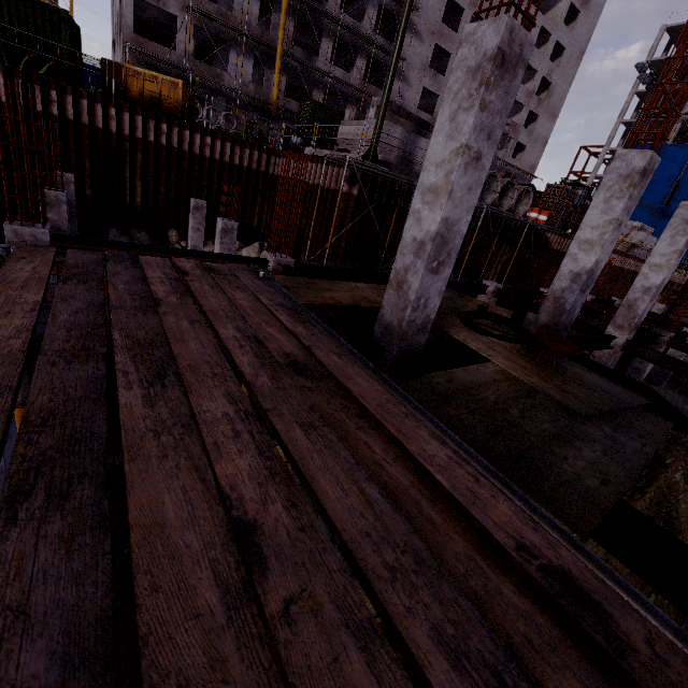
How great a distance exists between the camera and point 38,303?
4.53ft

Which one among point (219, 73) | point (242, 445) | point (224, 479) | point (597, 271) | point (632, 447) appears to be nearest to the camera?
point (224, 479)

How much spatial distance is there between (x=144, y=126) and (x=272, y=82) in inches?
812

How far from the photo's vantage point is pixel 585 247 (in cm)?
748

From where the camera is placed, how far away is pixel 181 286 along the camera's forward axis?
6.32 feet

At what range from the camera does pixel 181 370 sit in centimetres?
117

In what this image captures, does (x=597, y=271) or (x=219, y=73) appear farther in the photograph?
(x=219, y=73)

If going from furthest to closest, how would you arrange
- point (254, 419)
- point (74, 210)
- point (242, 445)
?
1. point (74, 210)
2. point (254, 419)
3. point (242, 445)

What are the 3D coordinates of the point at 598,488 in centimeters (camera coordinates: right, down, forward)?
(250, 142, 339)

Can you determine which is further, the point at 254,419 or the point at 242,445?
the point at 254,419

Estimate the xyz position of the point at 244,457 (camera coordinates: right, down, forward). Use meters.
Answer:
(-0.26, 0.29, 0.88)

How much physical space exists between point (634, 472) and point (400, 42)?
1587cm

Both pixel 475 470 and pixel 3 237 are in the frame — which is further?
pixel 3 237

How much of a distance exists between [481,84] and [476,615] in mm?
4990

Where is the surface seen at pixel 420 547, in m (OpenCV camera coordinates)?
(0.17, 0.46, 0.78)

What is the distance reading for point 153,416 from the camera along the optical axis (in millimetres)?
947

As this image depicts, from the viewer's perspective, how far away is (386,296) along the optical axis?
5375mm

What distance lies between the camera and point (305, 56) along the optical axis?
3159cm

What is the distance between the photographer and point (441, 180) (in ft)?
14.6

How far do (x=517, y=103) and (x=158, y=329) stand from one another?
64.4 metres

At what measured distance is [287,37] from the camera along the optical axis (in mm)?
30000

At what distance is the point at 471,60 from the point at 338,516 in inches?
204

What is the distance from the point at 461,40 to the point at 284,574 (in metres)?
5.60
